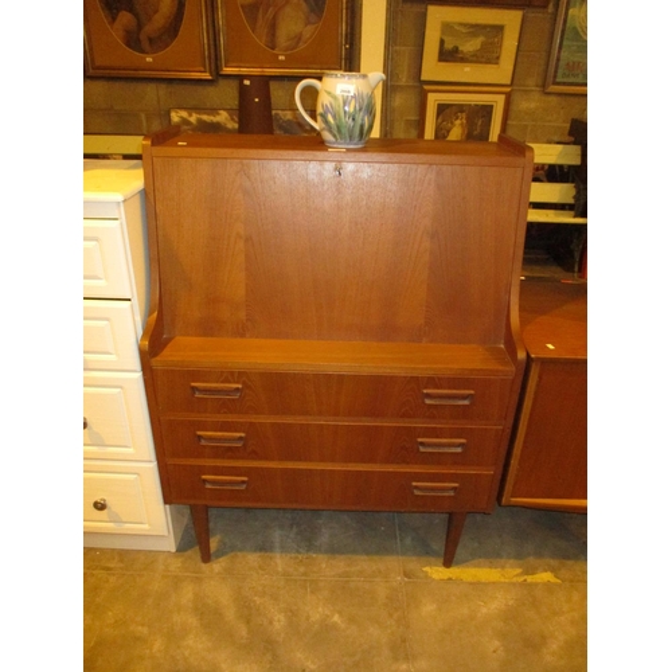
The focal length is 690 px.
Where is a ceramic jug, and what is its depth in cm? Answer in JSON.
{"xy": [343, 108], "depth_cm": 162.2}
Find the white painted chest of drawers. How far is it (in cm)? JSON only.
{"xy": [118, 370], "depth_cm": 174.2}
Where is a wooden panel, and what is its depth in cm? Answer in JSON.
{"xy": [336, 250], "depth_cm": 174.2}
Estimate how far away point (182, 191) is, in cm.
168.8
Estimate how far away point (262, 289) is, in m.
1.767
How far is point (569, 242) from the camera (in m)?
2.321
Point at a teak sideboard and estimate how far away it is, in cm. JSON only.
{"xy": [333, 321], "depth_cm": 179.0}
